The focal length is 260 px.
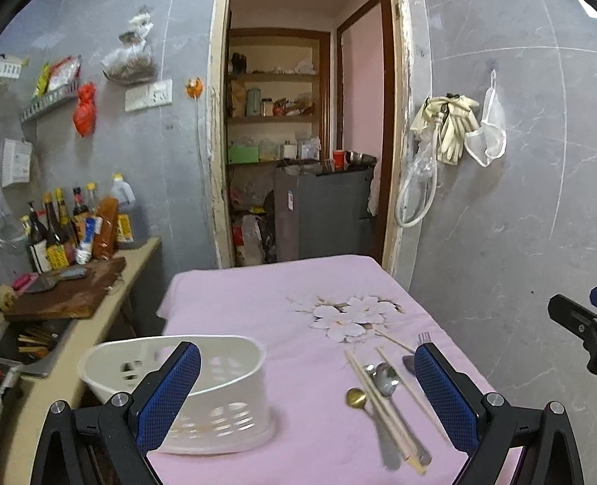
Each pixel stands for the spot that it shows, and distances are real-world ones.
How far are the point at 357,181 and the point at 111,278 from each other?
120.8 cm

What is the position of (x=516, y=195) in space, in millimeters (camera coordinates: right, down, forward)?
(632, -160, 554)

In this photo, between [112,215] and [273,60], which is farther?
[273,60]

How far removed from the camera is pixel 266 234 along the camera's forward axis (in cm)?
191.4

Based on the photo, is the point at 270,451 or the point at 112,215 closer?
the point at 270,451

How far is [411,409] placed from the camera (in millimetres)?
250

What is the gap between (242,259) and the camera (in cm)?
184.7

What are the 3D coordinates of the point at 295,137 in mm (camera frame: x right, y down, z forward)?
(-34, -909, 2118)

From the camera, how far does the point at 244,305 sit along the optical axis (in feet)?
1.537

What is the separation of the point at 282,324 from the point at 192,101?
29.09 inches

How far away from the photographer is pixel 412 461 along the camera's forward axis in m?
0.182

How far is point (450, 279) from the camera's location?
875 millimetres

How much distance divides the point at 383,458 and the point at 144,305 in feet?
3.252

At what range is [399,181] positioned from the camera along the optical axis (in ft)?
3.221

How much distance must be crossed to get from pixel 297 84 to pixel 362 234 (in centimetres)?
146.5

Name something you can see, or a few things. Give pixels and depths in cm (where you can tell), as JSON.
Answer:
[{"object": "counter", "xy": [135, 255], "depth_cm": 68.2}, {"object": "pink tablecloth", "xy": [249, 297], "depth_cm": 49.4}, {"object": "silver spoon", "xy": [386, 379], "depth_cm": 28.9}, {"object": "white slotted basket", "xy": [224, 394], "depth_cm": 17.4}, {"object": "gold spoon", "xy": [356, 398], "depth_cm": 27.2}, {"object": "wooden cutting board", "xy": [68, 293]}]

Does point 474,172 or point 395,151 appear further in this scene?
point 395,151

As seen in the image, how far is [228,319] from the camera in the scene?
42.8 cm
